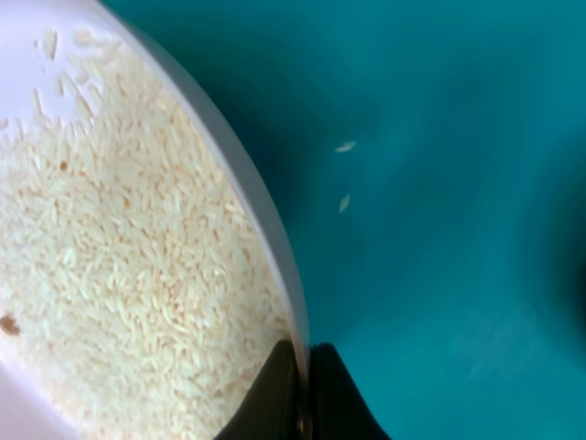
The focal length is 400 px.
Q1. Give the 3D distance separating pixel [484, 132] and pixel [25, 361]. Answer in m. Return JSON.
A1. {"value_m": 0.174}

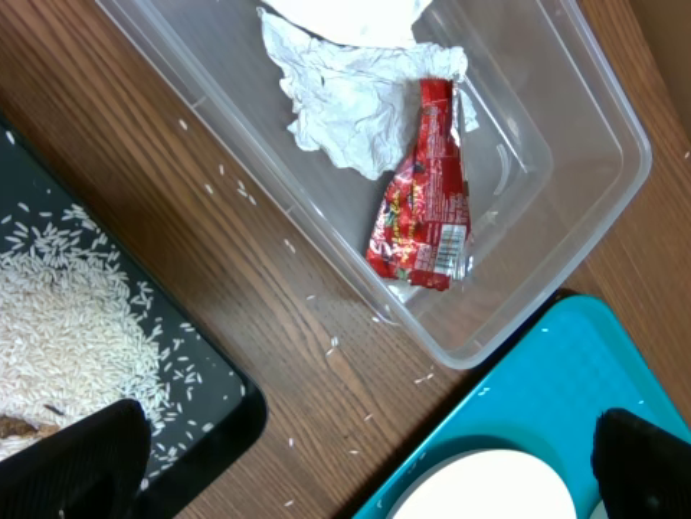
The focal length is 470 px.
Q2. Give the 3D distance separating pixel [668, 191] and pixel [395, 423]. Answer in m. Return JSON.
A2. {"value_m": 0.328}

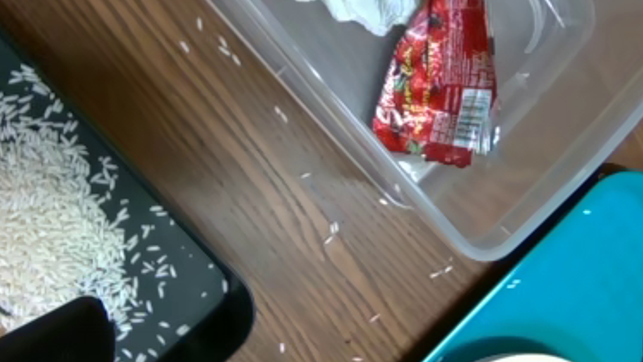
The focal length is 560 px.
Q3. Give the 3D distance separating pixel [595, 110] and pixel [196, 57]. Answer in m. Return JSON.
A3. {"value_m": 0.208}

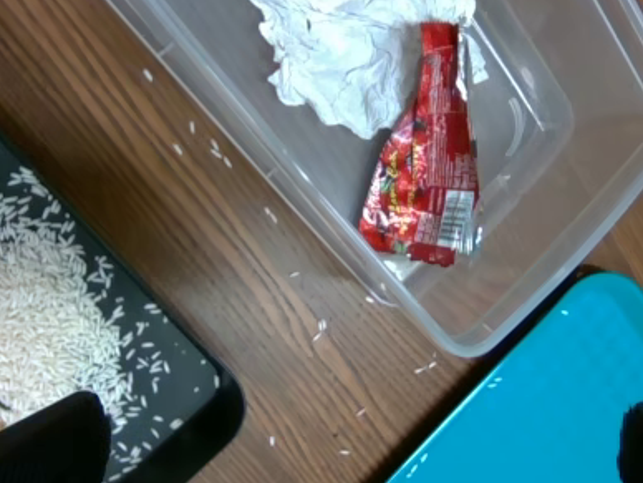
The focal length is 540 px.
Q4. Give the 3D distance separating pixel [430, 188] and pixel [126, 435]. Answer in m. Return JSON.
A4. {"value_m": 0.216}

